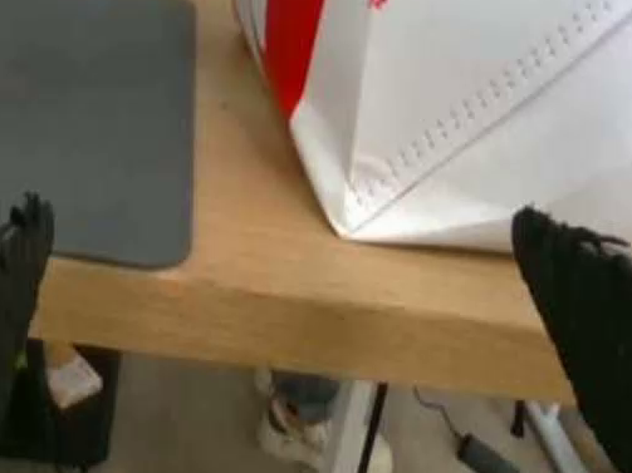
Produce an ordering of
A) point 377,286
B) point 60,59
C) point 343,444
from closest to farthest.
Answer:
point 377,286 → point 60,59 → point 343,444

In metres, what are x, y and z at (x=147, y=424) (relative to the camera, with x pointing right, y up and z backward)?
(-0.359, -0.299, -1.264)

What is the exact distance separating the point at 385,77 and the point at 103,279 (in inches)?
4.30

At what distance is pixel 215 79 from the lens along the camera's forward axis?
0.360 metres

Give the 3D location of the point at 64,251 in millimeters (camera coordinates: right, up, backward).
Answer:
(-75, -3, -175)

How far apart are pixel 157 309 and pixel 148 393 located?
48.22 inches

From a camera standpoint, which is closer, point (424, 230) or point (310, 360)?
point (310, 360)

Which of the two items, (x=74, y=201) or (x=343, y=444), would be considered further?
(x=343, y=444)

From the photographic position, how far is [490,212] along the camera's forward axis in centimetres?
23.4

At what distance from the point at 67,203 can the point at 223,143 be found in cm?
9.4

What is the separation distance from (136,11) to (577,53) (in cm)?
33.1

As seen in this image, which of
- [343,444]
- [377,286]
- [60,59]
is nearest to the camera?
[377,286]

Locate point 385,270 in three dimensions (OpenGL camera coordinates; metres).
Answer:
(0.023, -0.009, -0.219)

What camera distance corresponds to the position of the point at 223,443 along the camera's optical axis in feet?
4.252

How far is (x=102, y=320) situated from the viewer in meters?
0.177

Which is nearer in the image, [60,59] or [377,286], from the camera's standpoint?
[377,286]

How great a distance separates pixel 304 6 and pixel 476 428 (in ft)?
4.783

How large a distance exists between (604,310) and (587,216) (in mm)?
138

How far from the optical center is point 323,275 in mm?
206

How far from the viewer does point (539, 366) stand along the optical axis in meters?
0.215

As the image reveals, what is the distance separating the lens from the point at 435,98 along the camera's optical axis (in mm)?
221

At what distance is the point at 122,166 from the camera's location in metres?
0.232

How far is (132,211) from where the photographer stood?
8.11 inches
